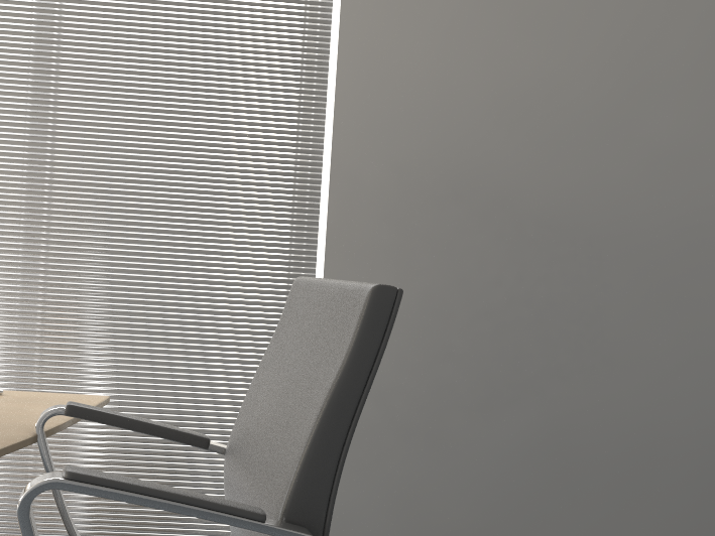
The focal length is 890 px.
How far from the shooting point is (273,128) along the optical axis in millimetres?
3008

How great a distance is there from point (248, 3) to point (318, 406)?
2.04m

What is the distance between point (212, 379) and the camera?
2.99 meters

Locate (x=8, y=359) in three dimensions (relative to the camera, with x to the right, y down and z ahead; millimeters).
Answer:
(-1151, 301, 2943)

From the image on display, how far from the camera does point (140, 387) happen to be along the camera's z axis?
9.74 ft

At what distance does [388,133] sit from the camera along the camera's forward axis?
2.96m

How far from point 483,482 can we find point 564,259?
793 millimetres

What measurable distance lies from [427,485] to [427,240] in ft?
2.67

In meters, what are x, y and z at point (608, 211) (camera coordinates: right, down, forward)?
(0.84, -0.19, 3.01)

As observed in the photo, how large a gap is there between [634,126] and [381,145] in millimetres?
859

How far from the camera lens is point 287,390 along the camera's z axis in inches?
57.7

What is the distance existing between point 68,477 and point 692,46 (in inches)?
104

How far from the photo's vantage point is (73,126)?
9.71ft

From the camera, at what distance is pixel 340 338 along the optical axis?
4.40 feet

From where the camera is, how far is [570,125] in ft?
9.86

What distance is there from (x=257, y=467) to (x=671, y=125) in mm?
2155

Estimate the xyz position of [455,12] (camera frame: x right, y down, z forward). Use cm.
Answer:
(32, -85, 298)

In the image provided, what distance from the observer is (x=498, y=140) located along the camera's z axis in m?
2.99
